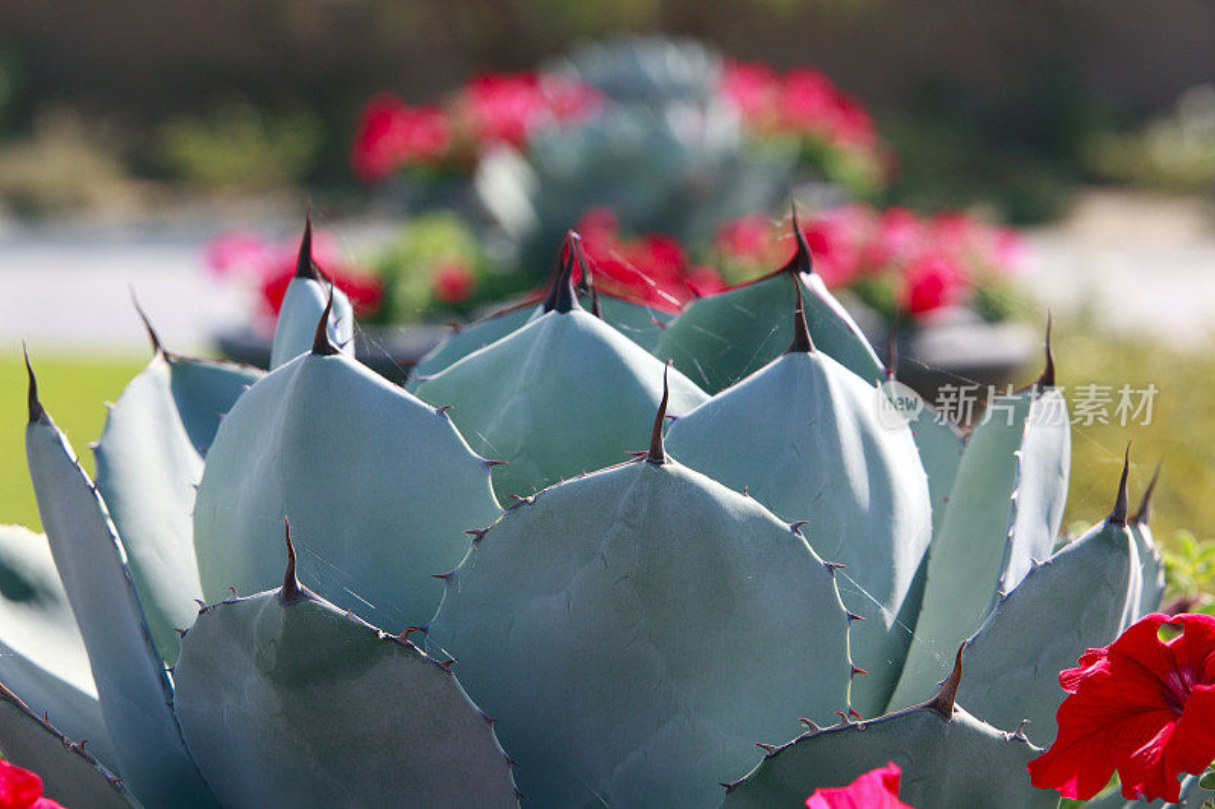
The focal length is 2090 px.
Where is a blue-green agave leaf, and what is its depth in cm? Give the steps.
Pixel: (111, 621)
Edges: (32, 372), (175, 803)
Size in the image = √((175 - 32)² + (803 - 372)²) = 454 px
Physical size ≈ 22.3 cm
Distance from the camera = focal length · physical size / size in the image = 2090 · 22.3 / 454 = 102.7 cm
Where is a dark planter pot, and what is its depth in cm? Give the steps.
Pixel: (915, 348)
Edges: (222, 348), (1036, 348)
Size in the image = 1036 - 222 = 814 px
Physical size ≈ 82.2 cm
Distance from the camera = focal length · physical size / size in the image = 2090 · 82.2 / 814 = 211.1 cm
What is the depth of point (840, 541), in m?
1.025
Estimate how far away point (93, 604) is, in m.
1.029
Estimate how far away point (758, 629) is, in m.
0.999
